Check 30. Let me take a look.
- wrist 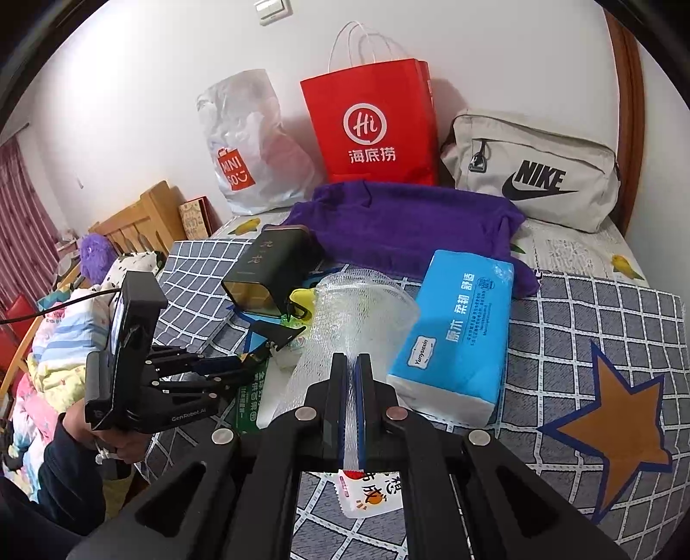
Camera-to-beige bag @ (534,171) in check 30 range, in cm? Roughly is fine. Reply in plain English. It's about 32cm away.
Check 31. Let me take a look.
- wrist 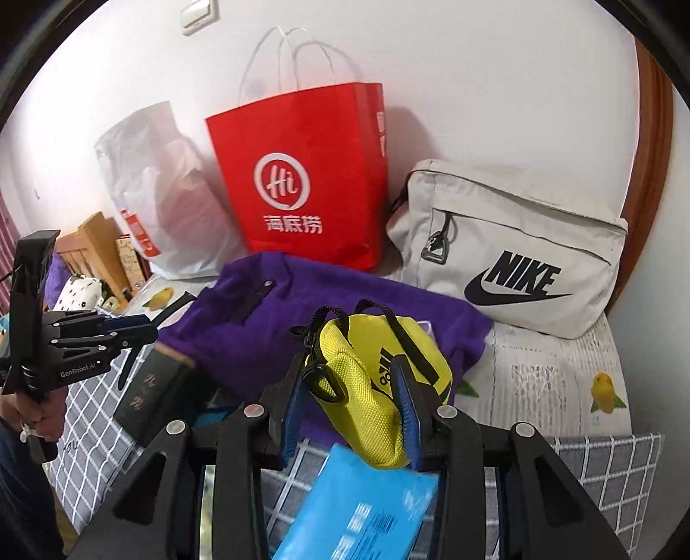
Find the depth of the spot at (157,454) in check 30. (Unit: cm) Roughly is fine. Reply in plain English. About 20cm.
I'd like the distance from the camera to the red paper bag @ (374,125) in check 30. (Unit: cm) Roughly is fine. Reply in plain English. 41cm, roughly.
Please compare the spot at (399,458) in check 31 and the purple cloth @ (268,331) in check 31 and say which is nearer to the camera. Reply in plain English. Going with the spot at (399,458) in check 31.
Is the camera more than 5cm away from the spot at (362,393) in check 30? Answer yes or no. Yes
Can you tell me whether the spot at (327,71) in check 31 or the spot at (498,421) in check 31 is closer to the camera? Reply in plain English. It's the spot at (498,421) in check 31.
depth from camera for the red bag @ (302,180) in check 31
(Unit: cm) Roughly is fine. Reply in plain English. Maybe 31cm.
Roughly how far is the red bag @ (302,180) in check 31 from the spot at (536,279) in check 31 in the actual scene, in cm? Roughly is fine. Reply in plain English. About 31cm.
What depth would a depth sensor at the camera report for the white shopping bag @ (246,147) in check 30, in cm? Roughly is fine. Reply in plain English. Approximately 44cm.
